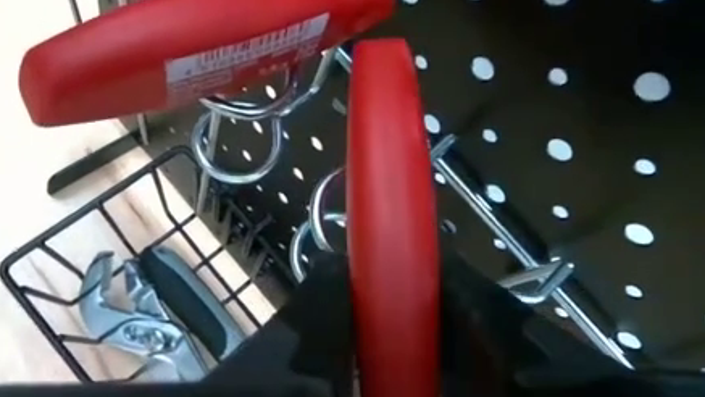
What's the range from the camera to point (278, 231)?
25.4 cm.
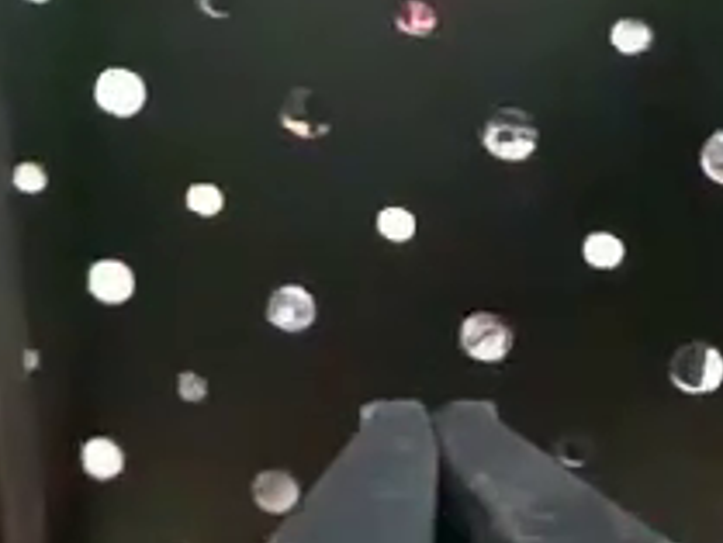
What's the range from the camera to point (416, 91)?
13.5 cm.
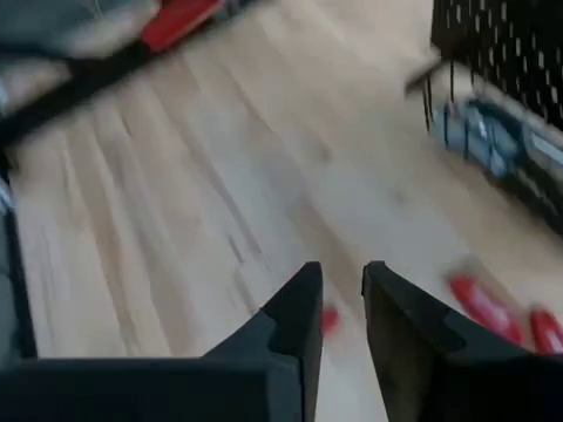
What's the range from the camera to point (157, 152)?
53.5 cm.
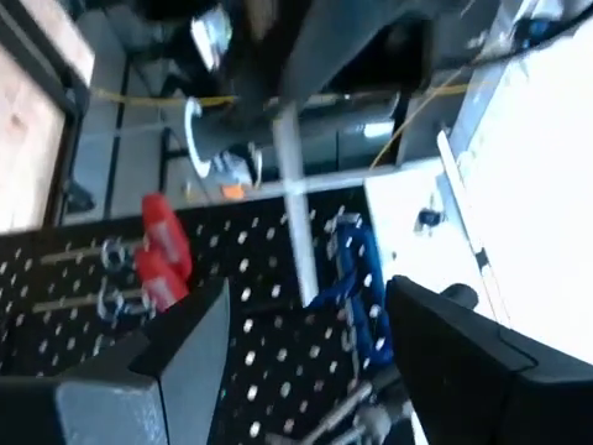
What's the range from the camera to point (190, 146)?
194.9 cm.
